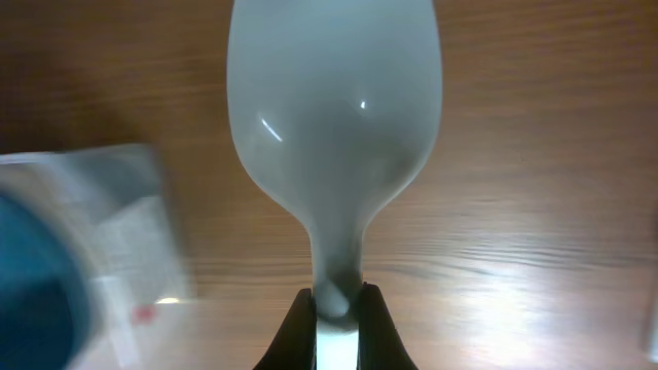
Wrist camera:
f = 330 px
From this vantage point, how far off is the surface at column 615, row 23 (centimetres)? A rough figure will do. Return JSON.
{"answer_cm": 22}
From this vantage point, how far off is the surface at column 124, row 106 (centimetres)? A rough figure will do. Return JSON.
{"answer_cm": 27}
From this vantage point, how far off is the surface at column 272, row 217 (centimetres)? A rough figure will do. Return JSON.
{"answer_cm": 29}
